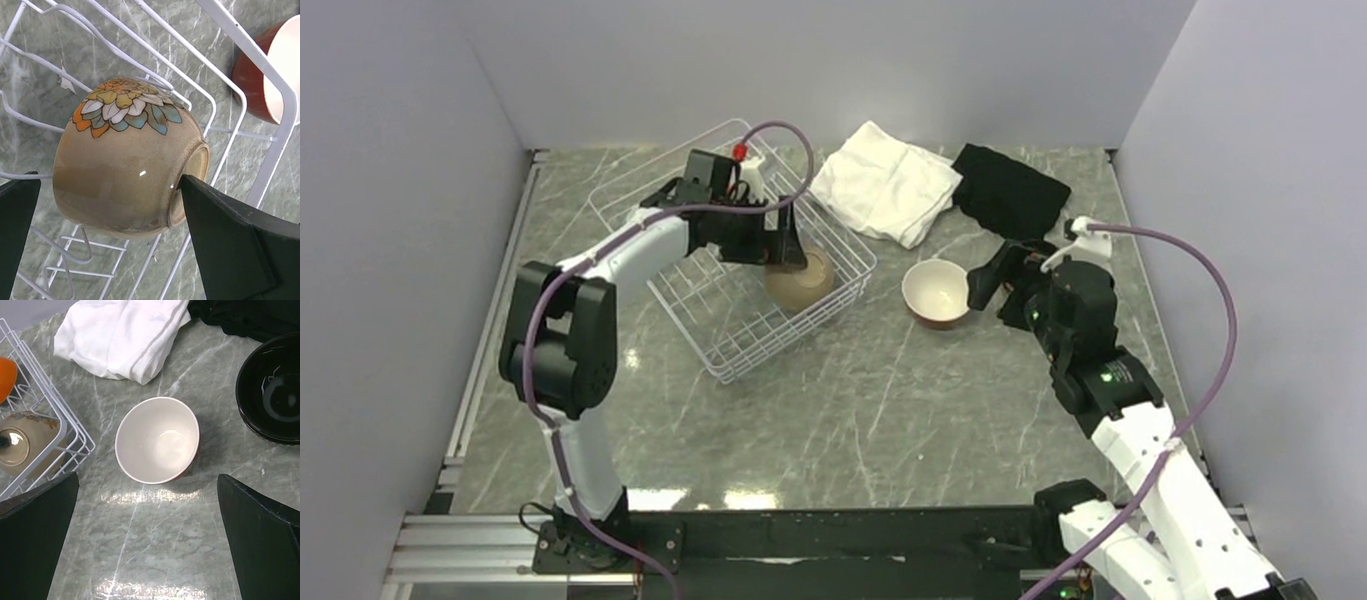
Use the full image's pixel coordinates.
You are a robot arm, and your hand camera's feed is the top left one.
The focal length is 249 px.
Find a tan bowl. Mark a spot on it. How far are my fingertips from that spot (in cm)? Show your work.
Where the fingertips would meet: pixel (109, 178), depth ≈ 14.9 cm
Tan bowl: pixel (127, 186), depth ≈ 12.9 cm
Forward = object depth − fingertip depth = 12.9 − 14.9 = -2.0 cm
Right of the fingertips ≈ 1.0 cm
Down from the fingertips ≈ 0.2 cm
Straight-line distance = √(forward² + right² + down²) = √((-2.0)² + 1.0² + 0.2²) = 2.2 cm
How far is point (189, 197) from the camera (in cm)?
13.3
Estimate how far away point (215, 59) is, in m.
0.289
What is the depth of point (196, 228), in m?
0.120
